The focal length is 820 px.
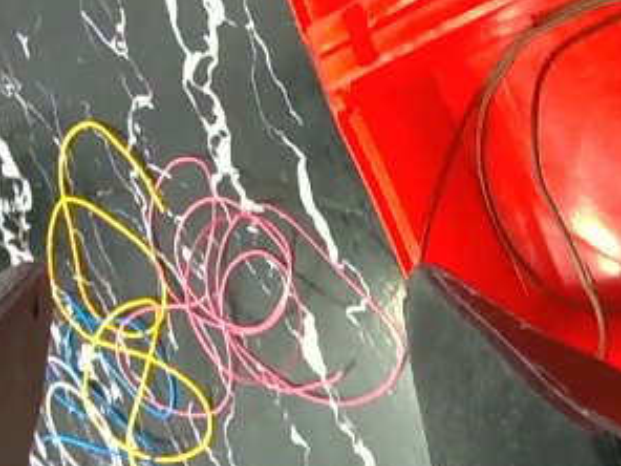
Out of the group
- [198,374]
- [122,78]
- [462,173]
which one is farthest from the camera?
[198,374]

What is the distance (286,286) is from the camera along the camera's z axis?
380 mm

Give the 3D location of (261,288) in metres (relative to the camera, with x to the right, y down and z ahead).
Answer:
(-0.024, 0.026, 0.392)

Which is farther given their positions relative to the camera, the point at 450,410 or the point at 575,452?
the point at 450,410

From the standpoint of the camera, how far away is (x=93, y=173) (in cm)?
45.2

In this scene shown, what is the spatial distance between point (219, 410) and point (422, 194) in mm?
210

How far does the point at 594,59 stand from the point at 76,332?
364mm

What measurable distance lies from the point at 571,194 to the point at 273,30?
0.139 m

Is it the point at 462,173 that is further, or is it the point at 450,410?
the point at 462,173

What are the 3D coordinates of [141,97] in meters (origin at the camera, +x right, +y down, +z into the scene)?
(-0.086, -0.069, 0.407)

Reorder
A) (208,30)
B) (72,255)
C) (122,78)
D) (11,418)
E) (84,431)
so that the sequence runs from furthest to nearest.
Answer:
1. (84,431)
2. (72,255)
3. (122,78)
4. (208,30)
5. (11,418)

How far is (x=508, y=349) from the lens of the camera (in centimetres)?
10.3

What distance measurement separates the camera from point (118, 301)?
47.2cm

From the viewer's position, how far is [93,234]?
0.469m

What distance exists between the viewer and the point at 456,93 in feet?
0.948

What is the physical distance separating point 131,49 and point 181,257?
109 mm

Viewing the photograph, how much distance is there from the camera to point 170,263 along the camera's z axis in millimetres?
430

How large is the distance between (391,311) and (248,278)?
0.080m

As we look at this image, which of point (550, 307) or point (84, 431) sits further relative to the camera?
point (84, 431)

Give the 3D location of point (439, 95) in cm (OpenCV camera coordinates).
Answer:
(4.5, -4.9, 29.1)

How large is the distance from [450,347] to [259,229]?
26.3 centimetres

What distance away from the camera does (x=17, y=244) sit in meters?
0.529

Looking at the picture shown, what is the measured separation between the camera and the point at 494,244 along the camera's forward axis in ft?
0.977
